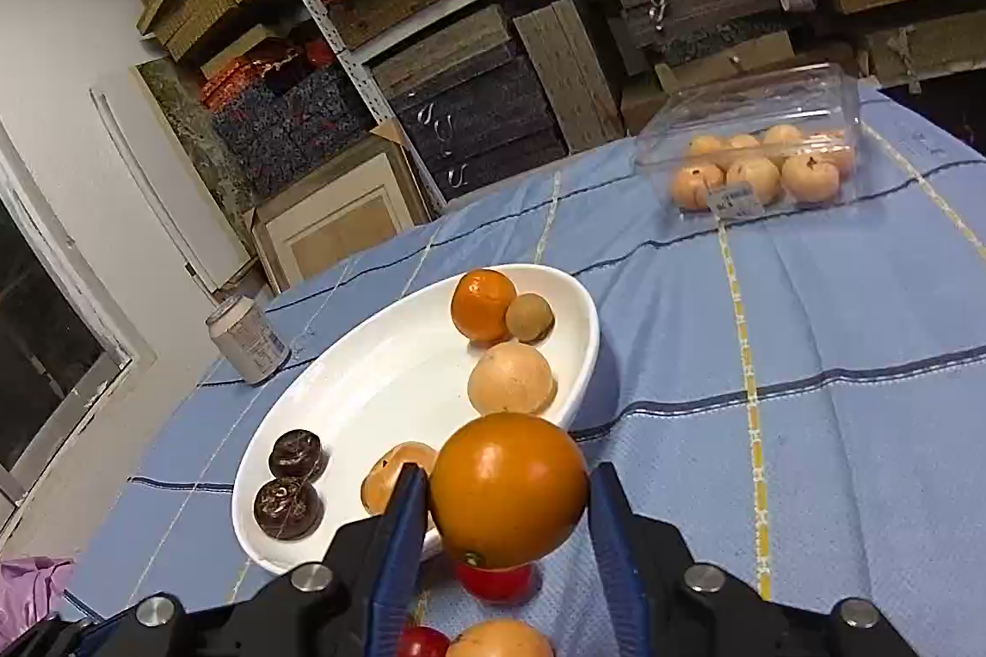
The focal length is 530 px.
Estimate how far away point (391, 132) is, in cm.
131.2
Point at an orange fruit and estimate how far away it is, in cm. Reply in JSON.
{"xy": [508, 489], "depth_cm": 11.3}
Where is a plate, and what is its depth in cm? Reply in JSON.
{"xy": [360, 384], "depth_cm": 39.7}
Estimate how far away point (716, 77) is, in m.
1.065
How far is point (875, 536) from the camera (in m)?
0.147
